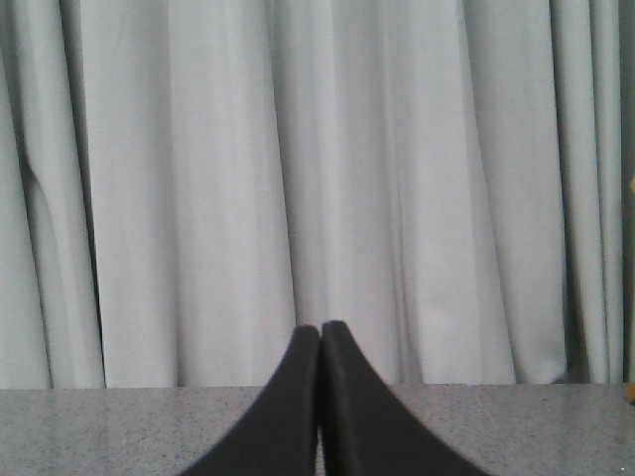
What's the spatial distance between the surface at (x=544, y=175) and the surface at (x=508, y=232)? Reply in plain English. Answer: The estimated distance from the surface at (x=508, y=232) to the surface at (x=544, y=175) is 9.1 centimetres.
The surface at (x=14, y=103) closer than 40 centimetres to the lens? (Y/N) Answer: N
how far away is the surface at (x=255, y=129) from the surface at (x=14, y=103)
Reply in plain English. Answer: From the surface at (x=14, y=103) to the surface at (x=255, y=129) it is 32.3 centimetres.
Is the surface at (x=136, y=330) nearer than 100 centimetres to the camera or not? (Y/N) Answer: Y
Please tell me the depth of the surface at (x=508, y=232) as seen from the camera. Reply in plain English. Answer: The camera sees the surface at (x=508, y=232) at a depth of 67.1 centimetres.
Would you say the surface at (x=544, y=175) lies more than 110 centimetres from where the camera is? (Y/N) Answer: N
